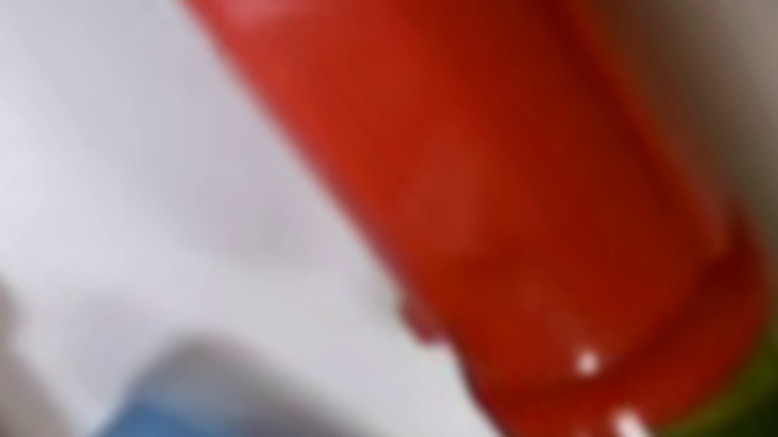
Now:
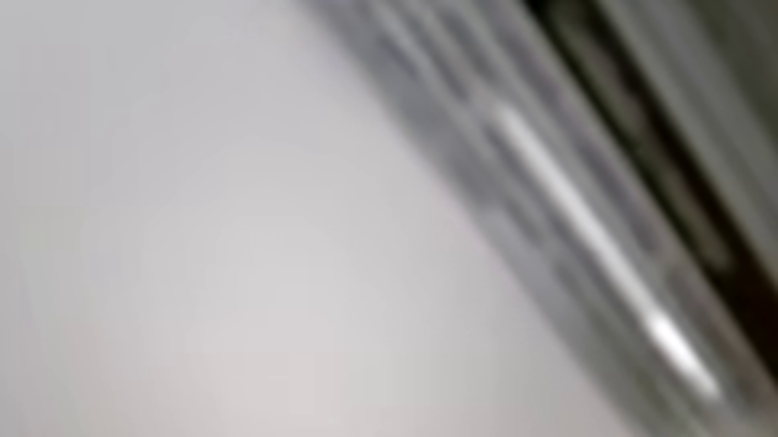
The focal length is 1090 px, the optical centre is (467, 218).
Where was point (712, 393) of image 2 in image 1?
moved
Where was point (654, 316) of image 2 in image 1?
moved
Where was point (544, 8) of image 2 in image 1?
moved
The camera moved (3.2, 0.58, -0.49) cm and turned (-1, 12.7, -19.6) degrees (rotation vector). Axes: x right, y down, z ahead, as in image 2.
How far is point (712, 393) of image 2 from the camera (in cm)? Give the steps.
Match in image 1: it moved, so can't triangulate
Depth ~ 6.3 cm
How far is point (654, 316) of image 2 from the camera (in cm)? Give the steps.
Match in image 1: it moved, so can't triangulate
Depth ~ 6.0 cm
